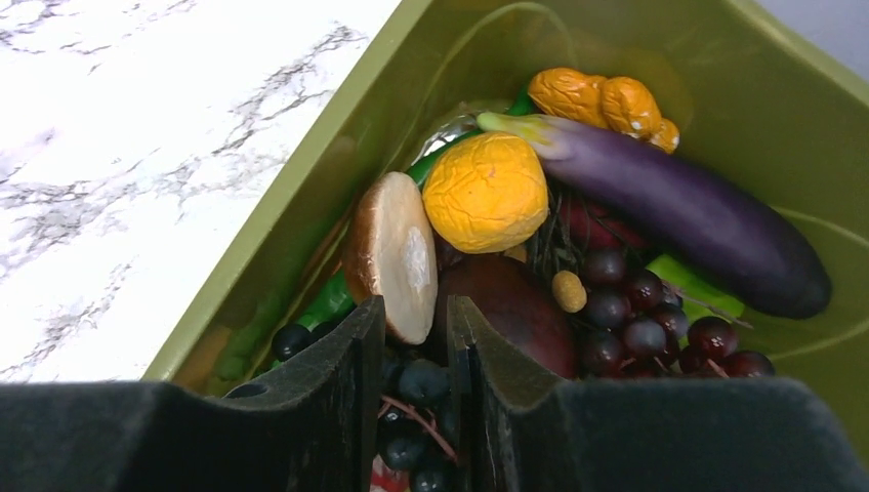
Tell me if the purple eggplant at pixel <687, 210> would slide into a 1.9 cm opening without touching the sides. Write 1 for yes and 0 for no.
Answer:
0
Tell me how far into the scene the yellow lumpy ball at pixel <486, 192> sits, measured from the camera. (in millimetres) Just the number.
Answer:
201
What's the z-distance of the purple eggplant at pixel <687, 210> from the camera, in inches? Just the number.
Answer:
8.5
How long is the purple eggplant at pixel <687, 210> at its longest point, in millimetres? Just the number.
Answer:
172
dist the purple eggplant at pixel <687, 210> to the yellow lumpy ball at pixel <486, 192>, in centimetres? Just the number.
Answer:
10.1
